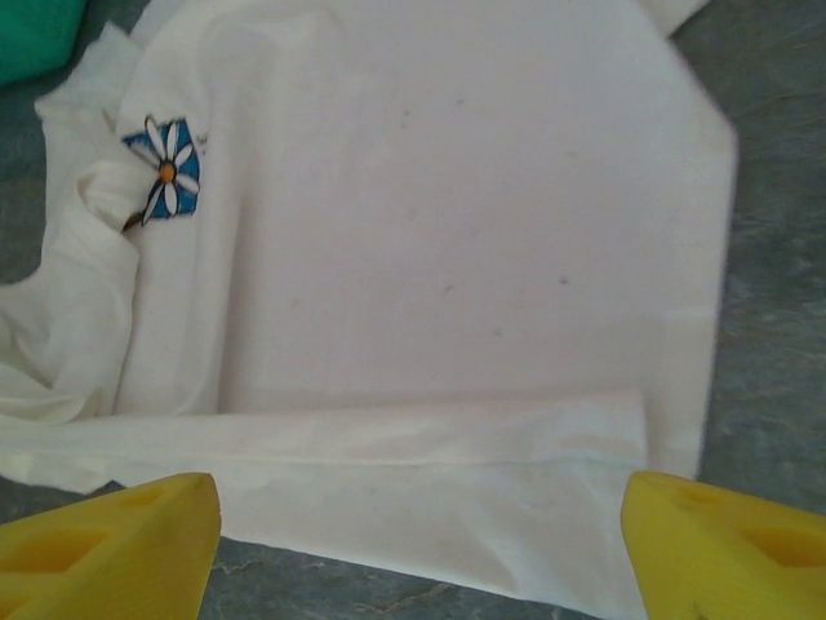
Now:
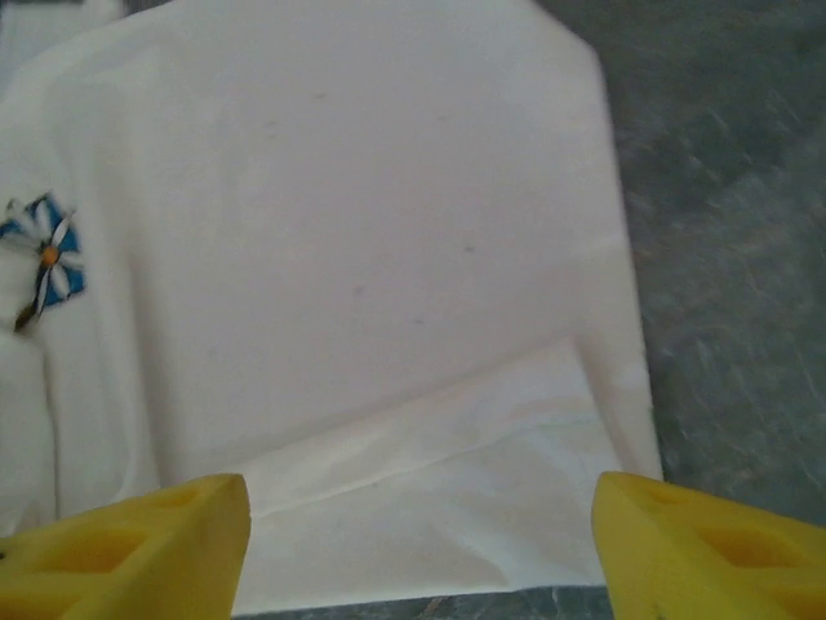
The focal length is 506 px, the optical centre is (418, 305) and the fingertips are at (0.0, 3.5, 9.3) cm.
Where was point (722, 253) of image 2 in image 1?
[804, 356]
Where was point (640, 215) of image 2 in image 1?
[736, 298]
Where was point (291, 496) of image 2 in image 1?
[337, 454]
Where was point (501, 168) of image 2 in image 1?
[615, 217]
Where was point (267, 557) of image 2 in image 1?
[298, 501]
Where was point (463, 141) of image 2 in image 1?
[586, 183]
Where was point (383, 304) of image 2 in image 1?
[468, 308]
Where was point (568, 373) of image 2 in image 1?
[627, 420]
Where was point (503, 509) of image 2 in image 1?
[531, 523]
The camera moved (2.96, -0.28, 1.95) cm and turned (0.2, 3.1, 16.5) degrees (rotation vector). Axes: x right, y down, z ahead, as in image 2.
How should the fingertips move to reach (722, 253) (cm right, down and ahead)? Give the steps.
In image 1: (804, 356)
Lens distortion: small
Without the rotation = (804, 356) rotated by (-0.2, -3.1, -16.5) degrees = (762, 252)
Shift in x = 762 − 722 = 40 px
Pixels from centre = 762 − 418 = 344 px
Depth = (focal length × move right − pixels from centre × move ahead) ÷ shift = (506 × 2.96 − 344 × 1.95) ÷ 40 = (1497.76 − 670.8) ÷ 40 = 826.96 ÷ 40 = 20.7 cm
Right of the camera ≈ 12.6 cm
Down from the camera ≈ -2.1 cm
From the fingertips = (right, down, depth) − fingertips = (12.6, -2.1, 20.7) − (0.0, 3.5, 9.3) = (12.6, -5.6, 11.4) cm
Would the fingertips close on that exact spot? no
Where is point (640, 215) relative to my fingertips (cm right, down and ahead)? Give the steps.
In image 1: (736, 298)
Lens distortion: small
Without the rotation = (736, 298) rotated by (-0.2, -3.1, -16.5) degrees = (685, 217)
Shift in x = 685 − 640 = 45 px
Pixels from centre = 685 − 418 = 267 px
Depth = (focal length × move right − pixels from centre × move ahead) ÷ shift = (506 × 2.96 − 267 × 1.95) ÷ 45 = (1497.76 − 520.65) ÷ 45 = 977.11 ÷ 45 = 21.7 cm
Right of the camera = (x − centre x) × depth ÷ focal length = (640 − 418) × 21.7 ÷ 506 = 9.5 cm
Down from the camera = (y − centre y) × depth ÷ focal length = (215 − 305) × 21.7 ÷ 506 = -3.9 cm
From the fingertips = (right, down, depth) − fingertips = (9.5, -3.9, 21.7) − (0.0, 3.5, 9.3) = (9.5, -7.4, 12.4) cm
Would the fingertips close on that exact spot? no
